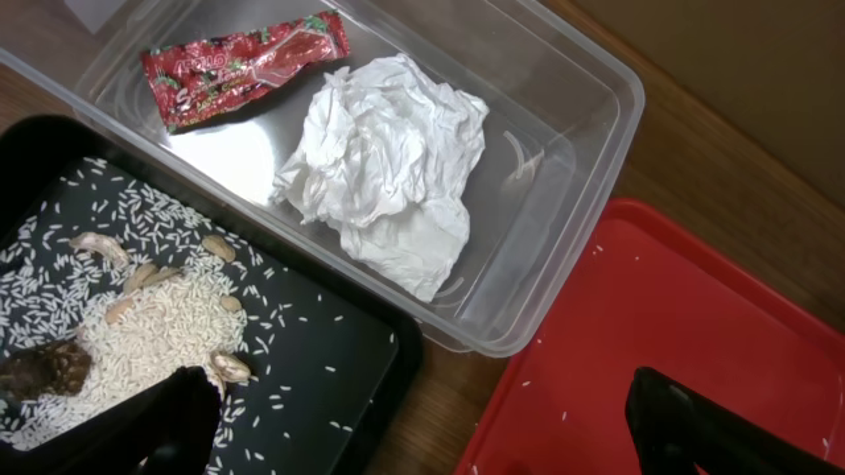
Q1. Are my fingertips within 0.2 m of the small red wrapper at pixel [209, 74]? Write 1 for yes and 0 for no.
A1. 0

Q2. left shift needed to align gripper with the red tray at pixel [658, 308]? Write 1 for yes and 0 for no.
A2. 0

Q3. whats the distance to the black tray at pixel [45, 144] from the gripper fingers
A3. The black tray at pixel [45, 144] sits 0.292 m from the gripper's fingertips.

